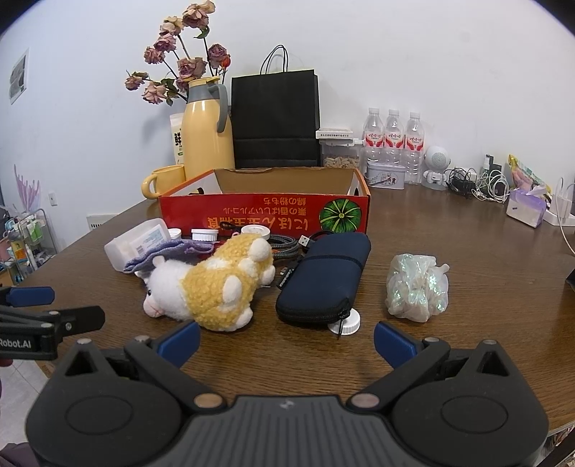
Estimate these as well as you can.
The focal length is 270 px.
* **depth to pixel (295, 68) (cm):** 67.6
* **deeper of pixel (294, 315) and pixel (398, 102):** pixel (398, 102)
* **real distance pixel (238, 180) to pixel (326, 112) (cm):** 38.4
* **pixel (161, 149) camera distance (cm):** 89.2
